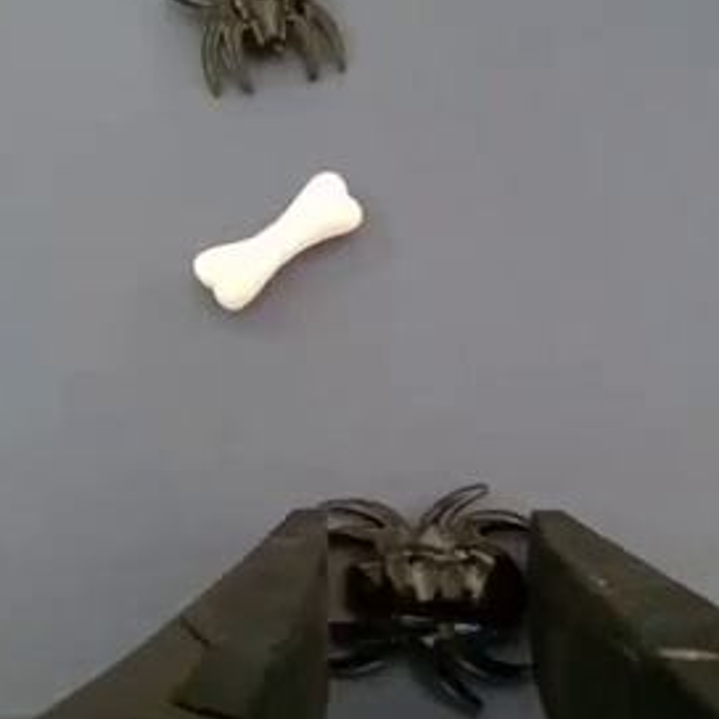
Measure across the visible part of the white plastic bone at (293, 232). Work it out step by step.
Real span ≈ 2.4 cm
Edge pixels: (208, 289), (347, 197)
Span in pixels = √((347 - 208)² + (289 - 197)²) = 167 px
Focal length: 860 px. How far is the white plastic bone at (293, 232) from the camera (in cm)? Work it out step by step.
Depth = focal length · real span / span in pixels = 860 · 2.4 / 167 = 12.4 cm
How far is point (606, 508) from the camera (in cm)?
11.4
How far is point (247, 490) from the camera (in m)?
0.113
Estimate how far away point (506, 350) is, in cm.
12.1
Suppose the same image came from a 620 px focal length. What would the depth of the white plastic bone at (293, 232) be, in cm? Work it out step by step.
Depth = focal length · real span / span in pixels = 620 · 2.4 / 167 = 8.9 cm
